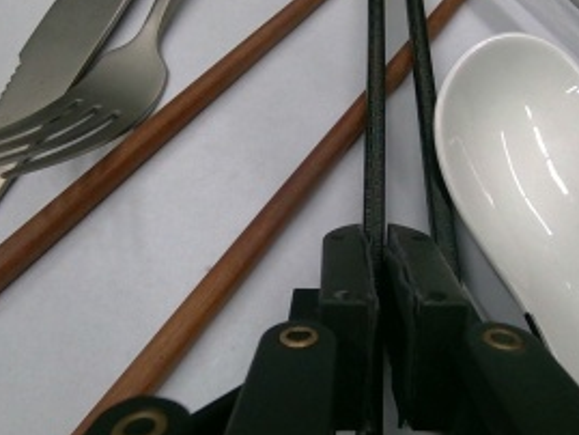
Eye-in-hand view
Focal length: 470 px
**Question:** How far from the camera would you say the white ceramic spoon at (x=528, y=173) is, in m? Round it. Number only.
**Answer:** 0.11

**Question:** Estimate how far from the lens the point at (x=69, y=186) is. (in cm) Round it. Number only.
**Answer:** 12

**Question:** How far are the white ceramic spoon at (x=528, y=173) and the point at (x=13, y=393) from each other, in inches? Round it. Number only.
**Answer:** 5

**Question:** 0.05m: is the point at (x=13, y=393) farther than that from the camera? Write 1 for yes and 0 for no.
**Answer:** 1

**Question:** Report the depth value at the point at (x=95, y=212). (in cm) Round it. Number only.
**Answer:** 12

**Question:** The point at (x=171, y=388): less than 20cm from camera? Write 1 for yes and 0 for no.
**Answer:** 1

